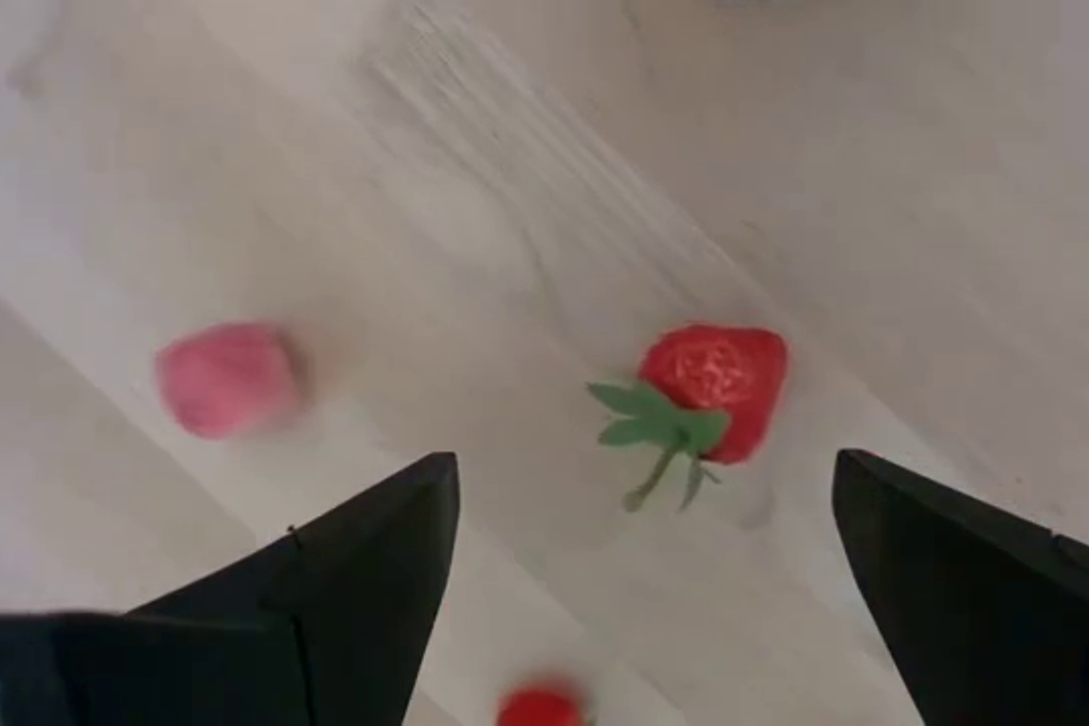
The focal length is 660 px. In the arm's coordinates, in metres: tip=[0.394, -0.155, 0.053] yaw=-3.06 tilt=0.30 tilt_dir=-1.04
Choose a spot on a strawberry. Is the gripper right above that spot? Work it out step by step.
Strawberry: at (710, 384)
Going straight down, the gripper lands at: (650, 435)
Offset right in the picture ≈ 0.012 m
Offset up in the picture ≈ 0.013 m
Picture right, in the arm's axes = (cos(yaw), sin(yaw)) = (cos(-3.06), sin(-3.06)) = (-0.997, -0.082)
Picture up, in the arm's axes = (-sin(yaw), cos(yaw)) = (0.082, -0.997)
Move = offset right · picture right + offset up · picture up = 0.012 · (-0.997, -0.082) + 0.013 · (0.082, -0.997) = (-0.011, -0.014) m
Goal = tip + move = (0.394, -0.155) + (-0.011, -0.014) = (0.383, -0.169) m
Length of the move = √((-0.011)² + (-0.014)²) = 0.018 m
Lined up (within 0.02 m)? 0.018 < 0.02, so yes
